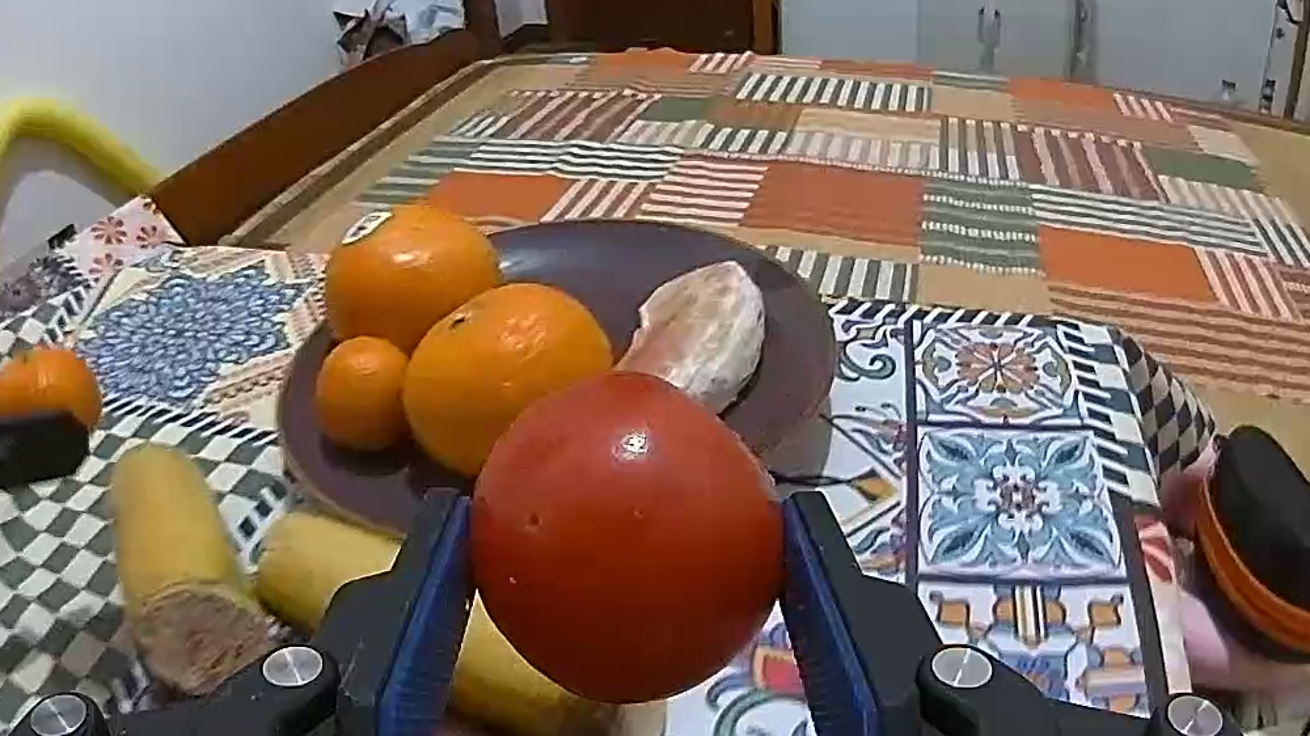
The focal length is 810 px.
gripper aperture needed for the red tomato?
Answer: 46 millimetres
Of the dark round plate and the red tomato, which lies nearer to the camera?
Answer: The red tomato
